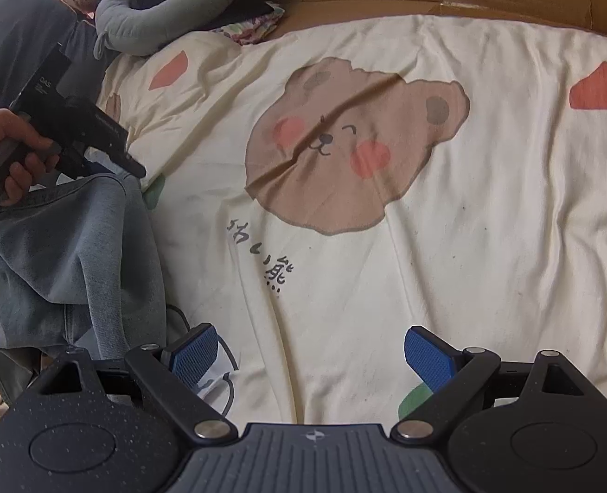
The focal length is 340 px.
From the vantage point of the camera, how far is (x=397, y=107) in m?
0.290

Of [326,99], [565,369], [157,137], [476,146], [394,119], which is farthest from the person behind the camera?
[157,137]

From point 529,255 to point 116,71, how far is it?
0.765m

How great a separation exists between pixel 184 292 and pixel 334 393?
17.3 centimetres

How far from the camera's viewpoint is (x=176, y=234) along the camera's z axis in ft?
1.157

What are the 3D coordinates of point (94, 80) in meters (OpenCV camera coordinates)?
(-0.439, -0.345, 0.566)

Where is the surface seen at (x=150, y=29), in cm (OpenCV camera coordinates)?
(-27.4, -38.2, 47.9)

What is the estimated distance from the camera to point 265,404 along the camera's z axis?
22.2cm

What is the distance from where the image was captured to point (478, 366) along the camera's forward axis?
8.2cm

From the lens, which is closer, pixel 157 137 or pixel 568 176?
pixel 568 176

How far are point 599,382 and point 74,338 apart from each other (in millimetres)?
462

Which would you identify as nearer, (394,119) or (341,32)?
(394,119)

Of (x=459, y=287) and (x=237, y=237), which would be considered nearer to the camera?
(x=459, y=287)

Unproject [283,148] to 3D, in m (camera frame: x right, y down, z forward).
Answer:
(-0.020, -0.096, 0.332)

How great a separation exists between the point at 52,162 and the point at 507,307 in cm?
43.3

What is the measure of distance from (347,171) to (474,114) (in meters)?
0.121

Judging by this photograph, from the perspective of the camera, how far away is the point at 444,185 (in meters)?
0.236

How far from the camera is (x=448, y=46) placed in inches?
11.70

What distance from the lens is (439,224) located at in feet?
0.738

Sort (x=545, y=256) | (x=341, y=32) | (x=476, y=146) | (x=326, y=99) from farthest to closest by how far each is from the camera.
(x=341, y=32)
(x=326, y=99)
(x=476, y=146)
(x=545, y=256)

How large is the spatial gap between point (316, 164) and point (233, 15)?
0.432 m

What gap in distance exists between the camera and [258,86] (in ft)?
1.334

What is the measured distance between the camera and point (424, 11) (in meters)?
0.383
